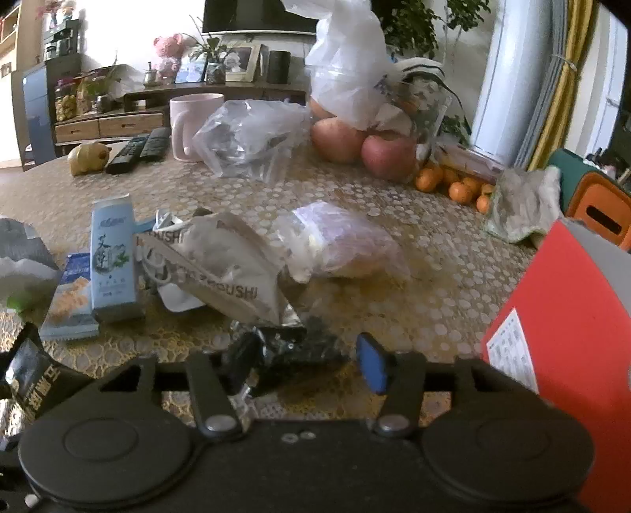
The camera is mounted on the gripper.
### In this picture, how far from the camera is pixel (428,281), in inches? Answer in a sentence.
It's 9.3 inches away.

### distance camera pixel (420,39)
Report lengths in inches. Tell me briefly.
Around 42.2 inches.

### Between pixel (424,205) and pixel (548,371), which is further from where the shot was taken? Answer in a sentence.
The more distant is pixel (424,205).

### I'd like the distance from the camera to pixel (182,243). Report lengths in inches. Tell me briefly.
Depth: 5.5 inches.

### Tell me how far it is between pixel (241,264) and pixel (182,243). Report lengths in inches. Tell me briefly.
Around 1.3 inches.

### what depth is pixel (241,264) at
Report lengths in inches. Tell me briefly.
5.8 inches or so.

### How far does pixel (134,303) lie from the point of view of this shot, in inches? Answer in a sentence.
The depth is 5.8 inches.

